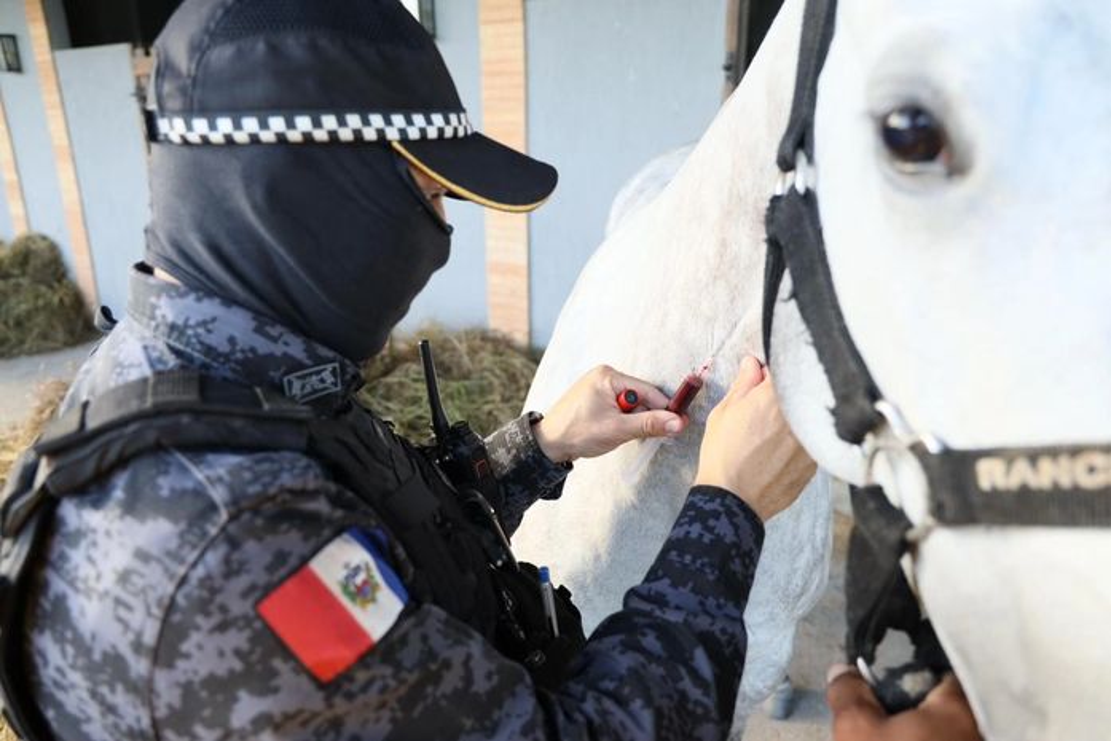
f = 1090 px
Q: I need the width of the vest pouch at (x=536, y=627). Give it in cm.
A: 7.6 centimeters
Q: Quick one: depth of the black balaclava at (x=297, y=235)? Give it in cm.
A: 78.0 centimeters
Q: Give me the depth of the vest pouch at (x=536, y=627). Give it in cm.
A: 95.1 centimeters
